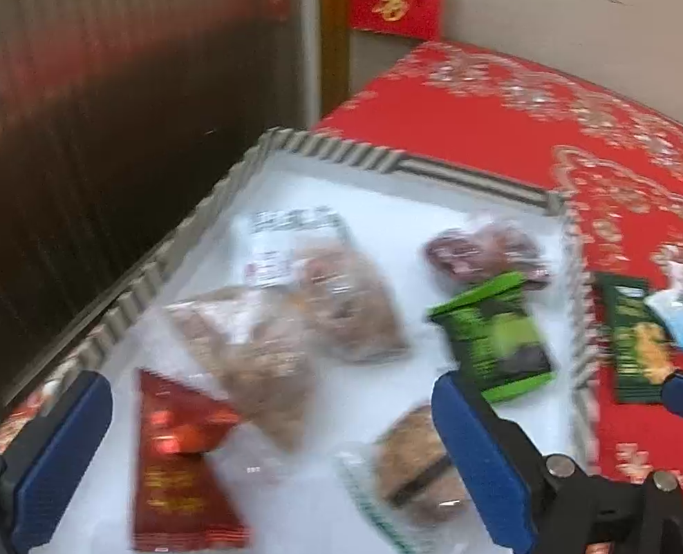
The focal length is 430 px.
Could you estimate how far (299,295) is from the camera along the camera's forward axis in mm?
195

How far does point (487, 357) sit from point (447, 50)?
57.5 cm

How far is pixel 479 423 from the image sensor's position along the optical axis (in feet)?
0.30

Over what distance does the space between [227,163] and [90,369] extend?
51.6 centimetres

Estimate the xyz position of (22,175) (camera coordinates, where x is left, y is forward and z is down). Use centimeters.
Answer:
(29.8, 31.0, -9.5)

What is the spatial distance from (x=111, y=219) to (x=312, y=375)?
385mm

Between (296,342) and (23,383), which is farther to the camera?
(23,383)

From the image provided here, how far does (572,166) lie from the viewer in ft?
1.20

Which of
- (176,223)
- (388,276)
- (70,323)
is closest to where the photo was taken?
(388,276)

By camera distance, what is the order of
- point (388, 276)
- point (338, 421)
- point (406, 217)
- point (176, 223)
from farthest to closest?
point (176, 223), point (406, 217), point (388, 276), point (338, 421)

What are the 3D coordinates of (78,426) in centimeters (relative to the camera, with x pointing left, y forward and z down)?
(5.9, 8.0, 3.6)

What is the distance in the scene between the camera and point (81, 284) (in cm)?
43.3

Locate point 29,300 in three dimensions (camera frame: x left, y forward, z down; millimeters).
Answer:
(329, 363, 29)

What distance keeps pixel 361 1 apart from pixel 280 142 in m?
0.54

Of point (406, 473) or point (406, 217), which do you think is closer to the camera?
point (406, 473)

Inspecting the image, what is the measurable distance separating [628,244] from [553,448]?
0.673ft

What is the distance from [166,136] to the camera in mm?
479

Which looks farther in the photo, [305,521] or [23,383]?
[23,383]

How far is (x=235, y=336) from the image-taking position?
0.558 ft

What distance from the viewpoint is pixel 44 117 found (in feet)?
1.01

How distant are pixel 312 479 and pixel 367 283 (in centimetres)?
9.3

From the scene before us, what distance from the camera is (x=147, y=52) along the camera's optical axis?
0.39 m

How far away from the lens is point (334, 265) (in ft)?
0.66
